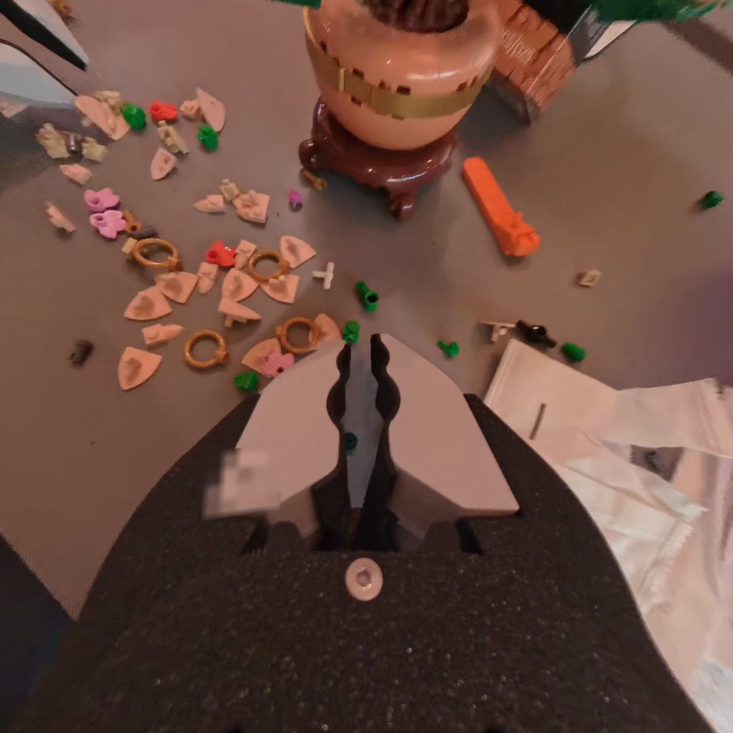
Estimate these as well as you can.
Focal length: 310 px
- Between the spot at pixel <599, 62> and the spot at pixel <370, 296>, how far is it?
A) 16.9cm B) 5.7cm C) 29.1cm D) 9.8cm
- C) 29.1cm
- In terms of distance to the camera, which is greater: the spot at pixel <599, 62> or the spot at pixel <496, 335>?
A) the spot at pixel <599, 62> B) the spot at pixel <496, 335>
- A) the spot at pixel <599, 62>
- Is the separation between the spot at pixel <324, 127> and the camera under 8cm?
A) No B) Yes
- A) No
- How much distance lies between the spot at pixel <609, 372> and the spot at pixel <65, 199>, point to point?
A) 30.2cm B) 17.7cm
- A) 30.2cm
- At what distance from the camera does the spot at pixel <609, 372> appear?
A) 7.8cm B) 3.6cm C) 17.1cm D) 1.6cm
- C) 17.1cm
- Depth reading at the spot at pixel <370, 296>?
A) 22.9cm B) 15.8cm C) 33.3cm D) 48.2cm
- B) 15.8cm
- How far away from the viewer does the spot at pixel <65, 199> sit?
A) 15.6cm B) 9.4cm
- A) 15.6cm
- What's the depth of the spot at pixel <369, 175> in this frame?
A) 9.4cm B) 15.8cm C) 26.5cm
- B) 15.8cm
